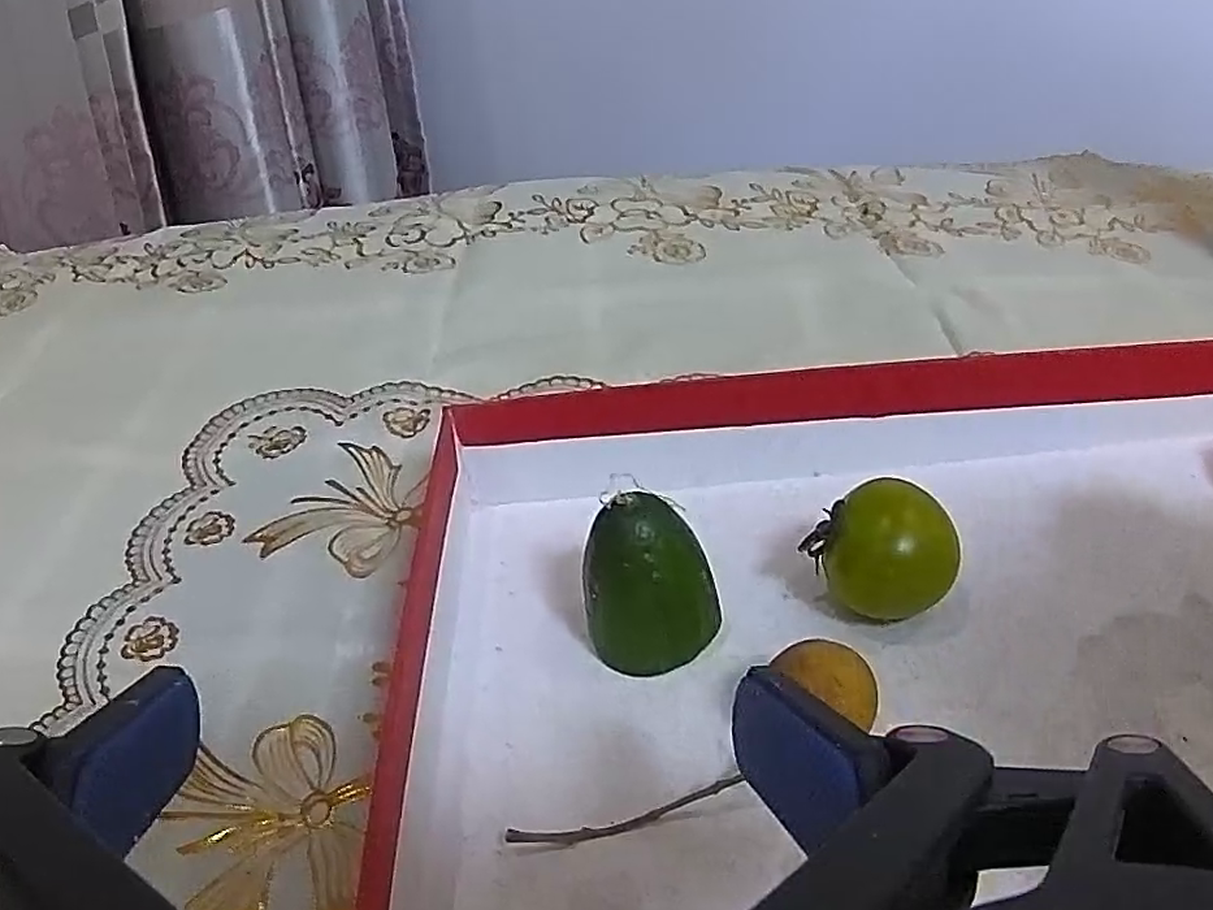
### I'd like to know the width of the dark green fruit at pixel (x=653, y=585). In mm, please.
About 31mm.

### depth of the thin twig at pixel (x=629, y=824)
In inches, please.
Somewhere near 7.7in.

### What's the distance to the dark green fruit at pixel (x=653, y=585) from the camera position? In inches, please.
Around 8.7in.

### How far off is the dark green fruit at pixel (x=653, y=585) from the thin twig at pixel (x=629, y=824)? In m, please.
Roughly 0.055m.

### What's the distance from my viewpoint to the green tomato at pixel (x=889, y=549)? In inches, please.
Depth: 8.6in.

